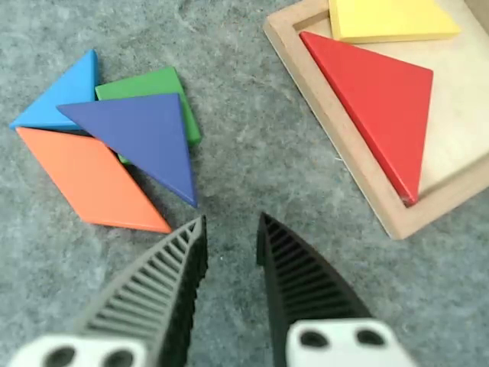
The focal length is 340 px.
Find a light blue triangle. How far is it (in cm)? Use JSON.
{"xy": [75, 87], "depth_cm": 13.8}
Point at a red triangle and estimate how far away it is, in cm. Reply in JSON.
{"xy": [383, 91], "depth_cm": 15.3}
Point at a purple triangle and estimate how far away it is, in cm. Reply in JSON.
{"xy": [143, 128], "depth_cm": 13.2}
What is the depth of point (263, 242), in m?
0.123
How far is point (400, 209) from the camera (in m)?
0.143
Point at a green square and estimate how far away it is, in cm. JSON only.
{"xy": [160, 82], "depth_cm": 14.3}
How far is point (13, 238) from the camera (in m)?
0.133
